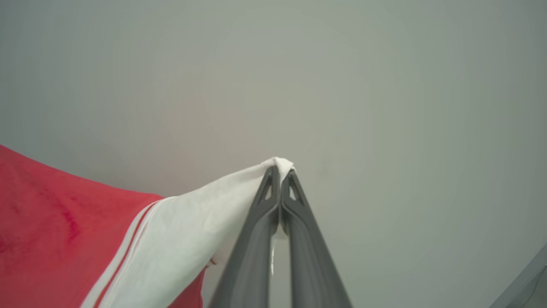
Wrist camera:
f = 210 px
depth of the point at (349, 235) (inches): 13.8
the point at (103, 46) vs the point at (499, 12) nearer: point at (499, 12)
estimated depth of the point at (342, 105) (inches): 11.6
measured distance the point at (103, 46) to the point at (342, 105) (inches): 15.3
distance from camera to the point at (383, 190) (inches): 12.4
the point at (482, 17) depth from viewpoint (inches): 9.8
